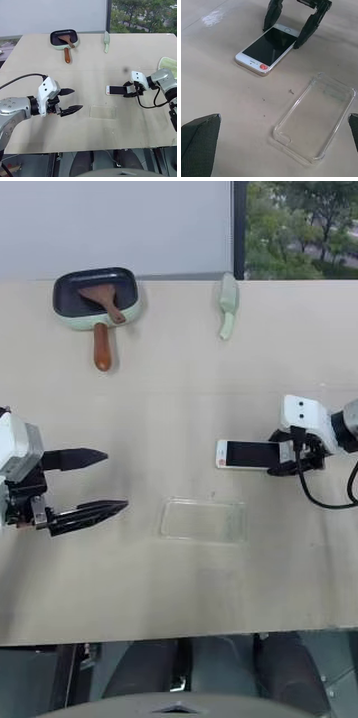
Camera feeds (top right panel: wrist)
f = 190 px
| the case seen at [316, 118] grip opening | 6.2 cm |
| the case seen at [316, 118] z-depth | 22.2 cm |
